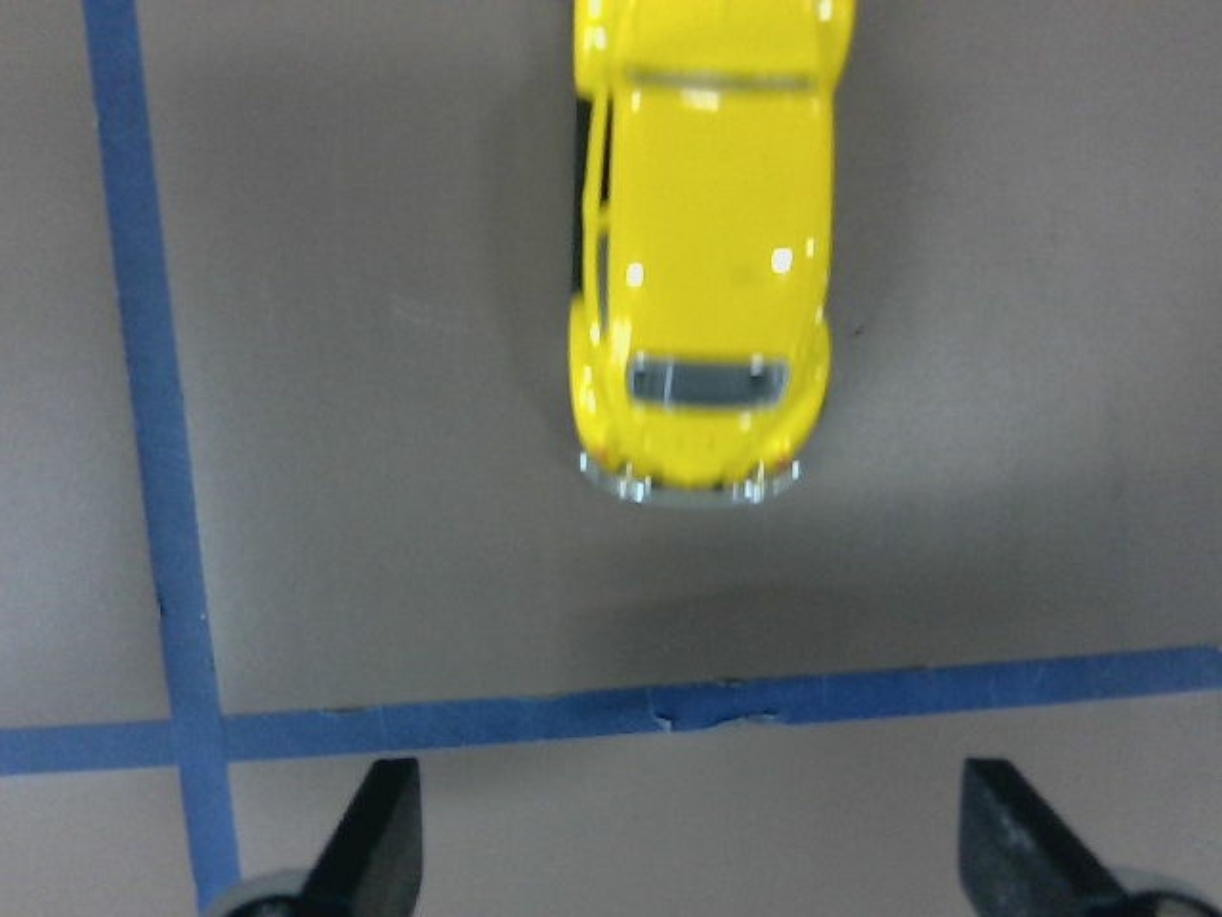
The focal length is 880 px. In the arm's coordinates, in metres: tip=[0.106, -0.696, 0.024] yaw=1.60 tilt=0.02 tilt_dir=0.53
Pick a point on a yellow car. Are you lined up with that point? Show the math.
Yellow car: pixel (701, 249)
Where the gripper would land: (676, 728)
Gap right in the image: about 0.003 m
Gap up in the image: about 0.093 m
Image right, in the arm's axes = (cos(yaw), sin(yaw)) = (cos(1.60), sin(1.60)) = (-0.029, 1.000)
Image up, in the arm's axes = (-sin(yaw), cos(yaw)) = (-1.000, -0.029)
Move = gap right * image right + gap up * image up = 0.003 * (-0.029, 1.000) + 0.093 * (-1.000, -0.029) = (-0.093, 0.000) m
New position = tip + move = (0.106, -0.696) + (-0.093, 0.000) = (0.013, -0.696) m
Length of the move = sqrt((-0.093)^2 + 0.000^2) = 0.093 m
Lined up (within 0.02 m)? 0.093 >= 0.02, so no
